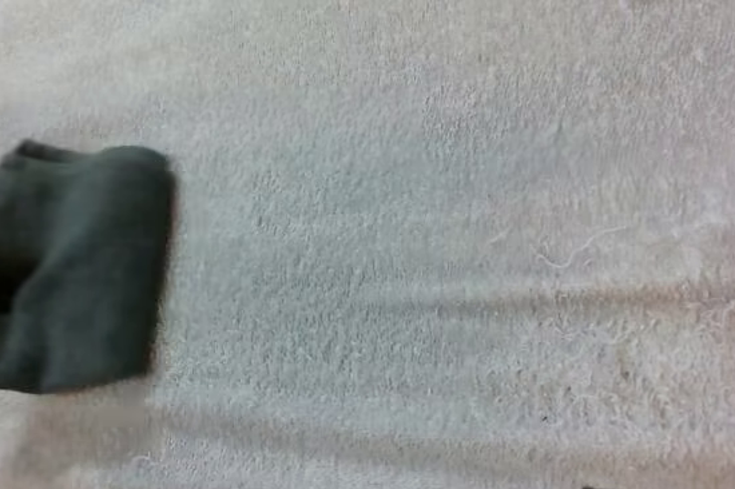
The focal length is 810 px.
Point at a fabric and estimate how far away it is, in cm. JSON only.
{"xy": [67, 226], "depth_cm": 51.3}
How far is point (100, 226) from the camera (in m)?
0.497
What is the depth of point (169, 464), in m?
0.459
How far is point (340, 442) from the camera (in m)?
0.389
